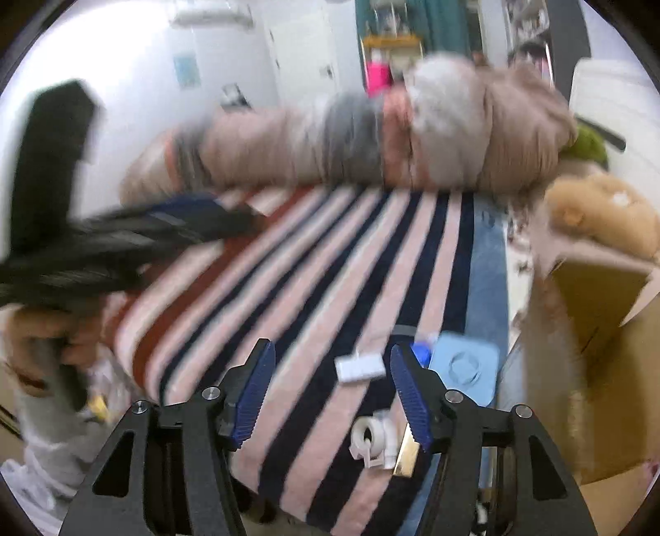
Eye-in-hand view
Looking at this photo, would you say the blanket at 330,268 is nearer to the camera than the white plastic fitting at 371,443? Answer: no
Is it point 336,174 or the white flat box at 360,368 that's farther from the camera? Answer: point 336,174
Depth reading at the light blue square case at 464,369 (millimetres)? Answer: 235mm
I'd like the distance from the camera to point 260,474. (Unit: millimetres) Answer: 202mm
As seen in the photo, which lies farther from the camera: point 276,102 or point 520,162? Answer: point 276,102
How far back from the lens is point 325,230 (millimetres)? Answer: 507mm
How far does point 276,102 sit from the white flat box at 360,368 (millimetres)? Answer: 3601mm
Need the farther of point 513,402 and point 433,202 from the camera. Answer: point 433,202
